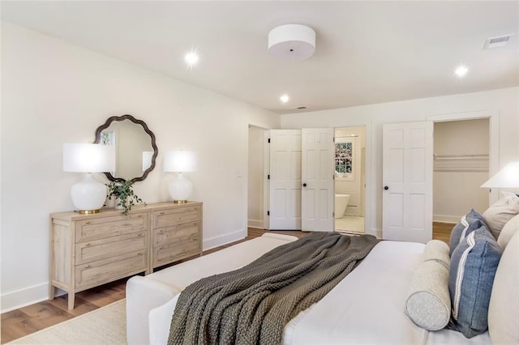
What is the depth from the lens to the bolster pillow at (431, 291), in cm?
114.0
